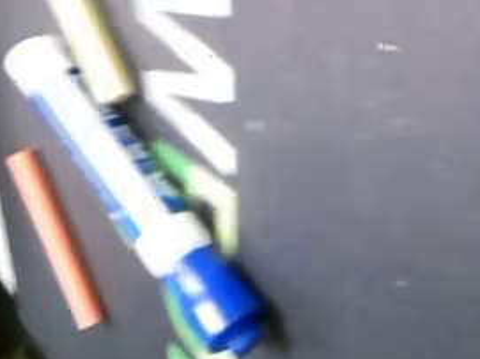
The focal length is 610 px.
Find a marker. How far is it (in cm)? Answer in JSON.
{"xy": [151, 216], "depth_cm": 16.7}
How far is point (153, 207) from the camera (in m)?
0.168
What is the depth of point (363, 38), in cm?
11.1
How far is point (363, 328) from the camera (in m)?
0.136
